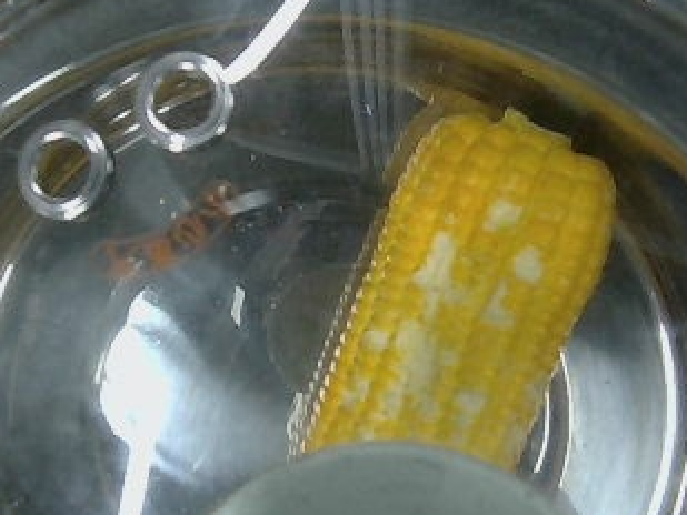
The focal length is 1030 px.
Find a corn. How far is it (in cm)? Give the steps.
Location: (496, 227)
Edges: (370, 264), (561, 344)
Size in the image = √((561 − 370)² + (344 − 264)²) = 207 px
Physical size ≈ 4.6 cm
Distance from the camera = focal length × physical size / size in the image = 1030 × 4.6 / 207 = 22.9 cm
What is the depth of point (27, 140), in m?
0.207
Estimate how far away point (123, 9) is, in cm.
18.9
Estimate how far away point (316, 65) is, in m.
0.224
